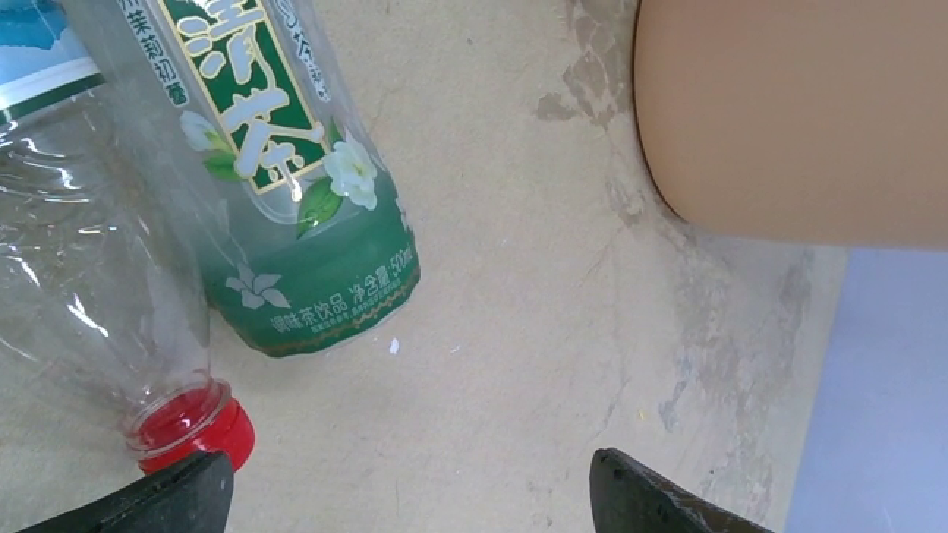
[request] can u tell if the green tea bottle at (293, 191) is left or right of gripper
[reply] left
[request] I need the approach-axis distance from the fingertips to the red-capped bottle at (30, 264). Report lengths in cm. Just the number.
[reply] 2.1
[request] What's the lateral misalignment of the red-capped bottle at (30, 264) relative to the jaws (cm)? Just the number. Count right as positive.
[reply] -7.9
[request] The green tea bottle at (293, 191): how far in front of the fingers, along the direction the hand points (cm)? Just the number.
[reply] 5.8
